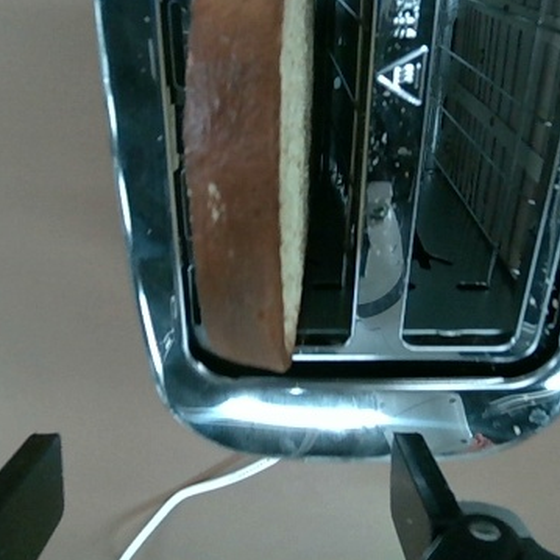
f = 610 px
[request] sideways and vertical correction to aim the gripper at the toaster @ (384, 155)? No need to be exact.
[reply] right: 4 centimetres, up: 8 centimetres
